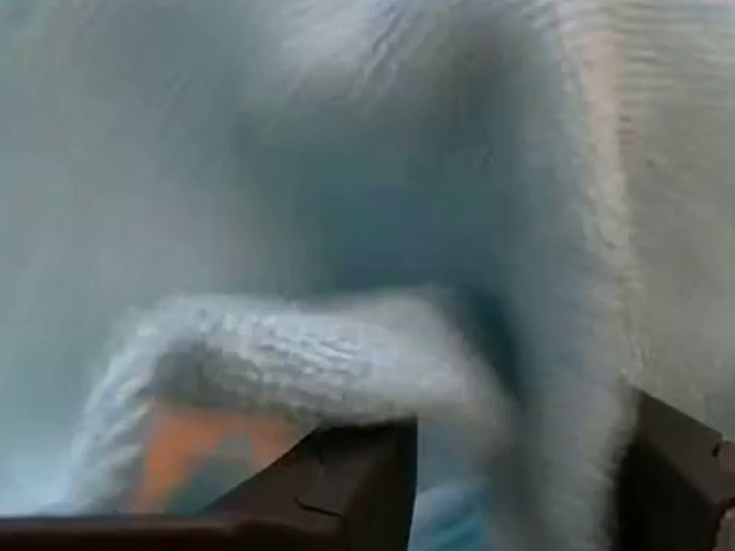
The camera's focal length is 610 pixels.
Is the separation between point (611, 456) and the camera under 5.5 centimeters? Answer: No.
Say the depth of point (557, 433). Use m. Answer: About 0.083 meters.
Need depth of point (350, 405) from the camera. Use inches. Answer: About 3.2 inches.
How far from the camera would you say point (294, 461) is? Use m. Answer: About 0.070 meters.
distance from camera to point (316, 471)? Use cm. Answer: About 6.7 centimeters.
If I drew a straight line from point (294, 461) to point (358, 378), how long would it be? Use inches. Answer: About 0.7 inches.
